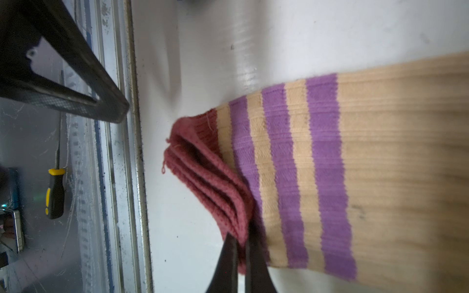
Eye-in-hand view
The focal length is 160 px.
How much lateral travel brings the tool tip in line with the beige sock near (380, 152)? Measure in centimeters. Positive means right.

5.5

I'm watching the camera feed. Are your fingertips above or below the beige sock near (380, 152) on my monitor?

below

